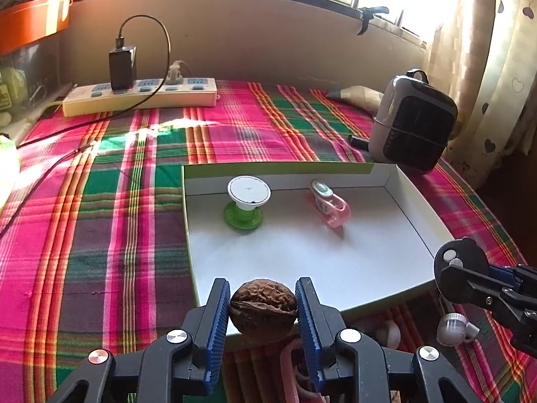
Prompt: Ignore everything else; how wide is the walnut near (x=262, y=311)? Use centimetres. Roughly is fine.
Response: 3 centimetres

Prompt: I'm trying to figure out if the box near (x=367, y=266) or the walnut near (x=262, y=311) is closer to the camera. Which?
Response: the walnut

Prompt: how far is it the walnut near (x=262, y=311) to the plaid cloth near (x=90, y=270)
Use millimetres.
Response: 145 millimetres

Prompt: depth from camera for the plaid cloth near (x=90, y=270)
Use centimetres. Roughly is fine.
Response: 17 centimetres

